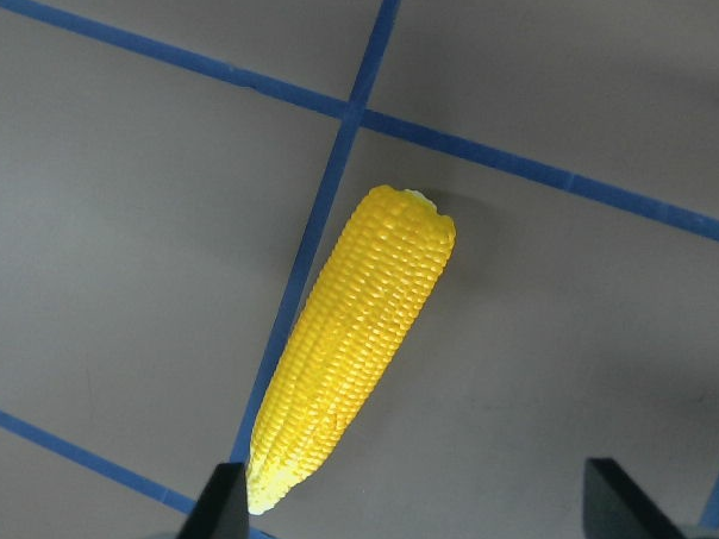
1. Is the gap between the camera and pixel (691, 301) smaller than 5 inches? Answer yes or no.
No.
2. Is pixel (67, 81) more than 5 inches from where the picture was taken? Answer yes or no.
Yes.
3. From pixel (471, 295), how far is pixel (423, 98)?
Approx. 4 inches.
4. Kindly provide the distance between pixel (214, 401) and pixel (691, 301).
Approx. 10 inches.
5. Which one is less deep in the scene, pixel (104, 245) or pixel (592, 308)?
Pixel (592, 308).
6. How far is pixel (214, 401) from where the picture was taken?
Approx. 12 inches.
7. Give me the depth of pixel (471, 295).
Approx. 11 inches.
